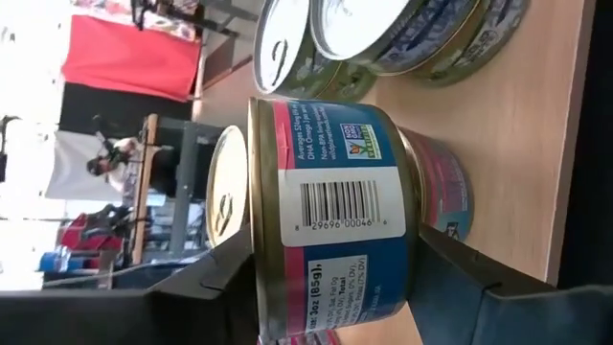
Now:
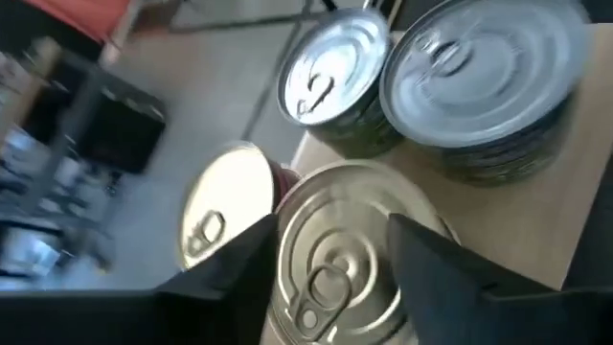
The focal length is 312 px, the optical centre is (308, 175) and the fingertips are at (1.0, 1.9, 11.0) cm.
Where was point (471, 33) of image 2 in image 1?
out of view
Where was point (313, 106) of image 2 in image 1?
[278, 72]
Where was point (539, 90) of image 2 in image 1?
out of view
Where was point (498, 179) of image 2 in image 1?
[462, 66]
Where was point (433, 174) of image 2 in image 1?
[410, 89]
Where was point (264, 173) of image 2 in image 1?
[243, 146]
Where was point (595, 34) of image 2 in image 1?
out of view
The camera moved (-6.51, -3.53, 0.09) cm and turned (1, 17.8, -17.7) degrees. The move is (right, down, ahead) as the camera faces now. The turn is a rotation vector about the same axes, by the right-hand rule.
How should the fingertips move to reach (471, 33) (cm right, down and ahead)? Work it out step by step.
In image 1: out of view, so can't triangulate
Depth ≈ 15.0 cm
Right of the camera = (x - centre x) · depth / focal length = (471 - 308) · 15.0 / 312 = 7.8 cm
Down from the camera = (y - centre y) · depth / focal length = (33 - 175) · 15.0 / 312 = -6.8 cm
From the fingertips = (right, down, depth) - fingertips = (7.8, -6.8, 15.0) - (1.0, 1.9, 11.0) = (6.8, -8.7, 4.0) cm
Would closing now pinch that exact spot? no
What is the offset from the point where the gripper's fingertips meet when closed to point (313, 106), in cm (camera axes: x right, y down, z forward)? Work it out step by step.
In image 1: (278, 72)
Lens distortion: small
With the camera's turn undone = (278, 72) rotated by (-1, -17.8, 17.7) degrees = (211, 52)
Shift in x = 211 - 313 = -102 px
Pixels from centre = 211 - 308 = -97 px
Depth = (focal length · move right - pixels from centre · move ahead) / shift = (312 · (-6.51) - (-97) · 0.09) / (-102) = (-2031.12 - (-8.73)) / (-102) = -2022.39 / (-102) = 19.8 cm
Right of the camera = (x - centre x) · depth / focal length = (313 - 308) · 19.8 / 312 = 0.3 cm
Down from the camera = (y - centre y) · depth / focal length = (106 - 175) · 19.8 / 312 = -4.4 cm
From the fingertips = (right, down, depth) - fingertips = (0.3, -4.4, 19.8) - (1.0, 1.9, 11.0) = (-0.7, -6.3, 8.8) cm
Would closing now pinch that exact spot? no
